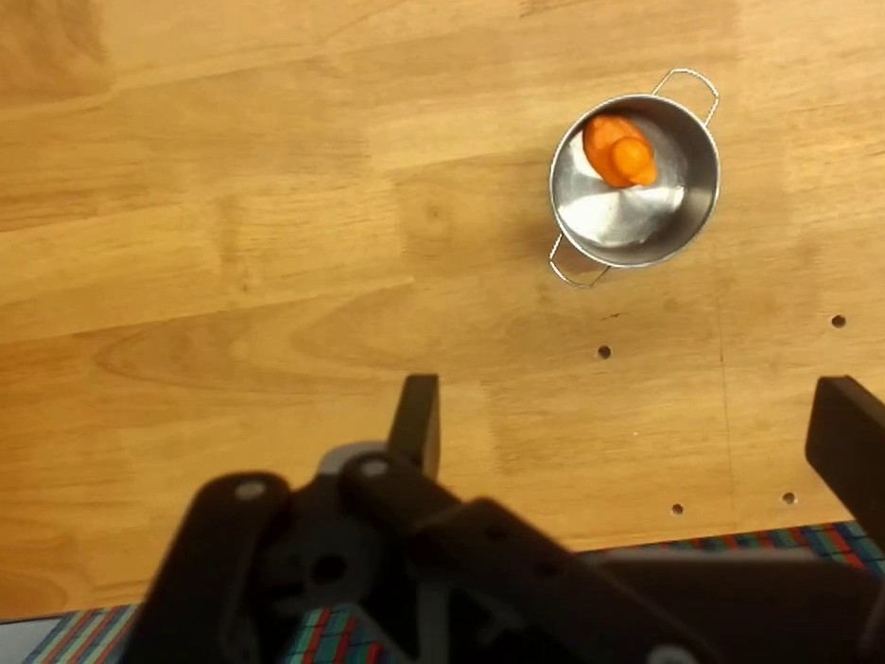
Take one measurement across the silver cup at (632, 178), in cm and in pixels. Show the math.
Physical span ≈ 10.7 cm
Edges: (548, 179), (718, 177)
Span in pixels = √((718 - 548)² + (179 - 177)²) = 170 px
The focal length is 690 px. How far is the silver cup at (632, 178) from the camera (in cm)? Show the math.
Depth = focal length · physical span / span in pixels = 690 · 10.7 / 170 = 43.4 cm
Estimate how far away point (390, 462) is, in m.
0.116
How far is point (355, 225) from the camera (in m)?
0.469
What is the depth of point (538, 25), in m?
0.433
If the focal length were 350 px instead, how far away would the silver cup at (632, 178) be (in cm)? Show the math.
Depth = focal length · physical span / span in pixels = 350 · 10.7 / 170 = 22.0 cm
